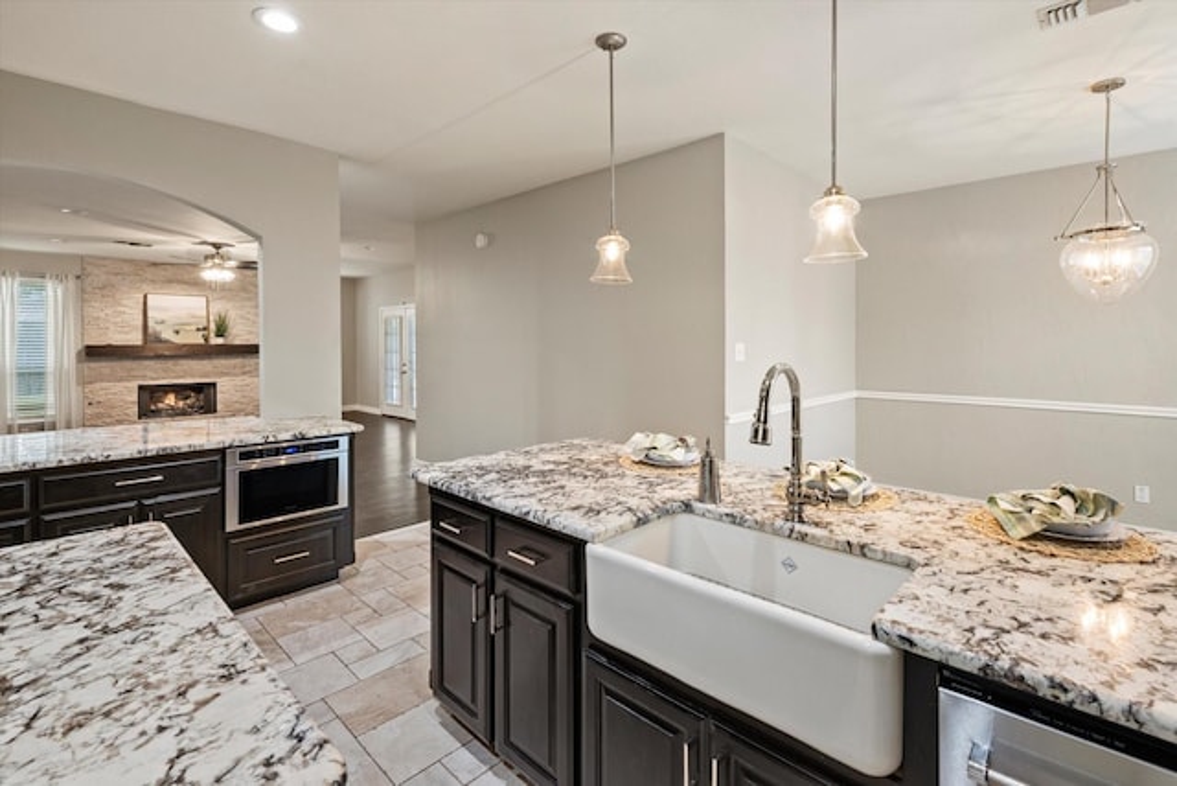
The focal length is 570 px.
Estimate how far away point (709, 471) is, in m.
1.734
